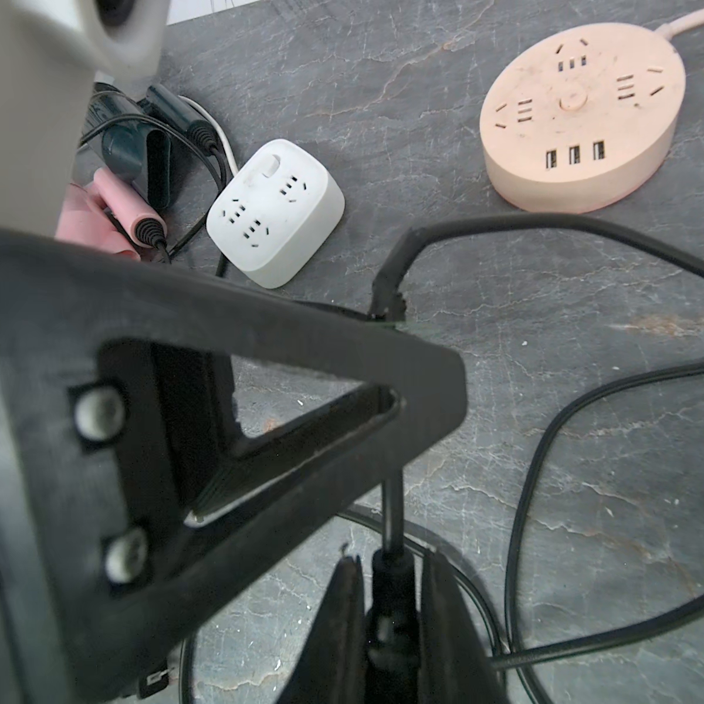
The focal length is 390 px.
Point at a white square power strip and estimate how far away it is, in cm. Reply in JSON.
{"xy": [276, 211], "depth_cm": 29.4}
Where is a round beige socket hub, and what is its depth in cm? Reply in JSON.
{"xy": [581, 106], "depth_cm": 22.5}
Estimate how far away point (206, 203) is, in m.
0.382
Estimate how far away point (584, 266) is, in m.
0.226
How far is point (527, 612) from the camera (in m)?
0.185
